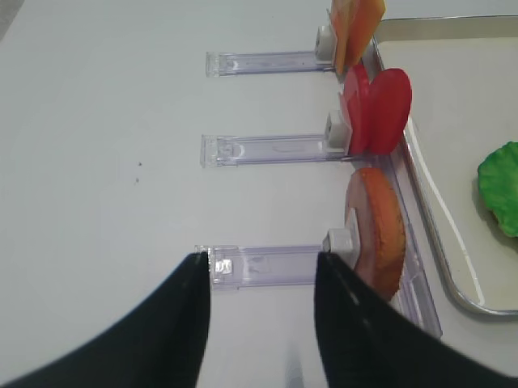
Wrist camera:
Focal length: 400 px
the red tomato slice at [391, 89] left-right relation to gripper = right
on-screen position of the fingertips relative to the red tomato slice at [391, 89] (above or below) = below
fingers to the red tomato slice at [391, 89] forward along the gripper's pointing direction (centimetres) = 23
